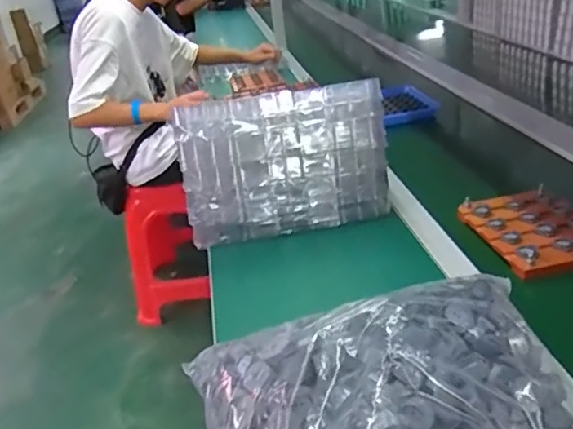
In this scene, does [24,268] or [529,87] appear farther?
[24,268]

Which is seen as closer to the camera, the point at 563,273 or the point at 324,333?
the point at 324,333

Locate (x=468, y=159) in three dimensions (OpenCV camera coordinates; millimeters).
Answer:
(639, -193, 1986)

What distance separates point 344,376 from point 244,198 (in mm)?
412

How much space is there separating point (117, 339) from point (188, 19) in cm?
159.7

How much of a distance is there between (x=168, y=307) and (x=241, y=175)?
1.069 m

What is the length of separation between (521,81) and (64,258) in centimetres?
166.3

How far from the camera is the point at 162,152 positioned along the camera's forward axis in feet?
5.048

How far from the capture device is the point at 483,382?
0.450 metres

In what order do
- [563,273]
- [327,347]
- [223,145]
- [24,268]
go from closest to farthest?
1. [327,347]
2. [563,273]
3. [223,145]
4. [24,268]

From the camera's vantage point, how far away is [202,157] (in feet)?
2.562

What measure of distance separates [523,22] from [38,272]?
1.791 m

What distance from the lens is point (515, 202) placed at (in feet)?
2.702

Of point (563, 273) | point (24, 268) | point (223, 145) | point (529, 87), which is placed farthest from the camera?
point (24, 268)

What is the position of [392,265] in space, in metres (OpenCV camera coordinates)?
(0.156, 0.075, 0.839)

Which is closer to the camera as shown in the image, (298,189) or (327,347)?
(327,347)

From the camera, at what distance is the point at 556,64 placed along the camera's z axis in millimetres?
1539

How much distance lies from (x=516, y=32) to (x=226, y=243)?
1.262 m

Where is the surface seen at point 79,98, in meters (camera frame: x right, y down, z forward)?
(-0.508, -0.286, 1.393)

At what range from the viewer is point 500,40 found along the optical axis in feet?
5.638

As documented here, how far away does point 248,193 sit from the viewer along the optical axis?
0.808 meters

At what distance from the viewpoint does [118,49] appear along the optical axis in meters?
1.392

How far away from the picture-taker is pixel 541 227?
759 millimetres
